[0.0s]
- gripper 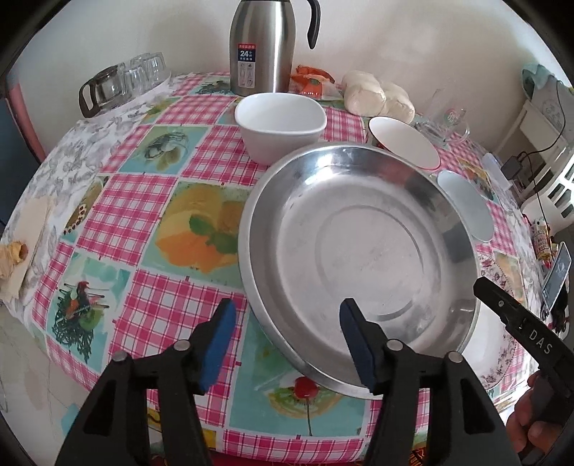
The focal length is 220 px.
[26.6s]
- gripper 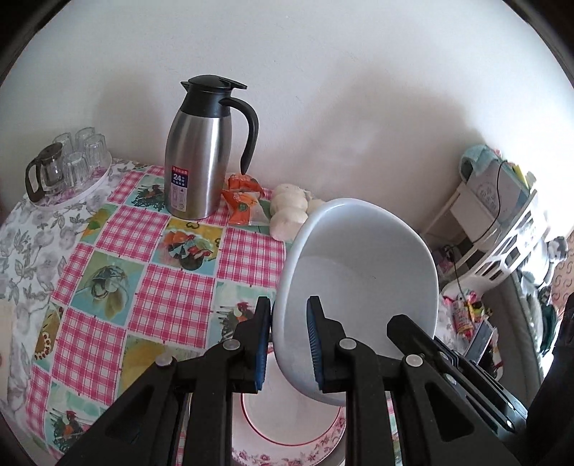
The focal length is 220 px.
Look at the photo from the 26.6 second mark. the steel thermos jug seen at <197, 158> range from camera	32.9 cm
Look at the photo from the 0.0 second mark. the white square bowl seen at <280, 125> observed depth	29.1 cm
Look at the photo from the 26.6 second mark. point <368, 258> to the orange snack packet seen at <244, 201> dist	34.0 cm
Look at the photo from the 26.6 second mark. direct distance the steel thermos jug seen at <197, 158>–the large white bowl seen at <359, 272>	31.4 cm
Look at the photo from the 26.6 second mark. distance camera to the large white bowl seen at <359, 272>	16.1 cm
